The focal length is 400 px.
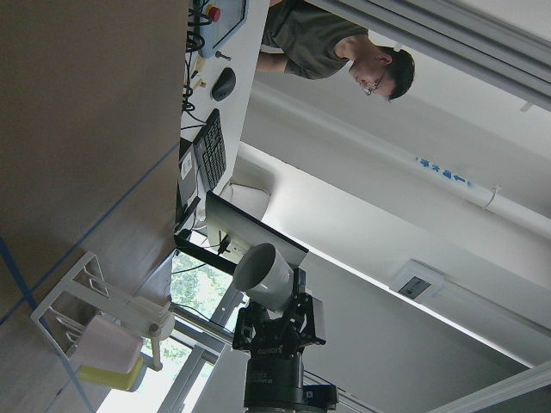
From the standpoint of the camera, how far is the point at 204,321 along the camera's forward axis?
1.374 meters

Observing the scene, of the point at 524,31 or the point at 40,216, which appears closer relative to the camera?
the point at 524,31

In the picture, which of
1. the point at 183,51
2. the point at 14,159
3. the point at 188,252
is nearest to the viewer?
the point at 14,159

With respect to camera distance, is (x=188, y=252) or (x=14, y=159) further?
(x=188, y=252)

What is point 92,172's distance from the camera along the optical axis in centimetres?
57.6

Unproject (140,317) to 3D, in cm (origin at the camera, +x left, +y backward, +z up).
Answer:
(20.9, -62.0, -16.8)

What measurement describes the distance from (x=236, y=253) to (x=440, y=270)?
171.0 centimetres

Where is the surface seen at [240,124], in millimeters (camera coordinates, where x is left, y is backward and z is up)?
(141, -1597, 337)

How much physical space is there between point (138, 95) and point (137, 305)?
1.130 feet

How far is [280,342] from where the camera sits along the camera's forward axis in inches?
21.55

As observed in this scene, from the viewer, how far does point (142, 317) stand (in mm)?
618

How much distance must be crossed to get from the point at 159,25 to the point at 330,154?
203.3 centimetres

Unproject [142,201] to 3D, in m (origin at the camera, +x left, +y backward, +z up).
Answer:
(0.262, -0.786, 0.014)

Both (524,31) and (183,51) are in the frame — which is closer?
(524,31)

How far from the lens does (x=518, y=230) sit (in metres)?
2.492

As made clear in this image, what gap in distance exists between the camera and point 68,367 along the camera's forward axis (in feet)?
2.676

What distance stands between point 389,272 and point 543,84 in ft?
7.926

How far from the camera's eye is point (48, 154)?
18.52 inches

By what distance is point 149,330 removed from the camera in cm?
61.1

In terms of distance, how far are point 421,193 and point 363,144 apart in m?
0.467

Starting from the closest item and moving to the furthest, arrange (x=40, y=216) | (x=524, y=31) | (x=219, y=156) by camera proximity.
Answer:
1. (x=524, y=31)
2. (x=40, y=216)
3. (x=219, y=156)

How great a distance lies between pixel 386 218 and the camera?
7.932ft

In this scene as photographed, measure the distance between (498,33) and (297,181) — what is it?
205.2cm
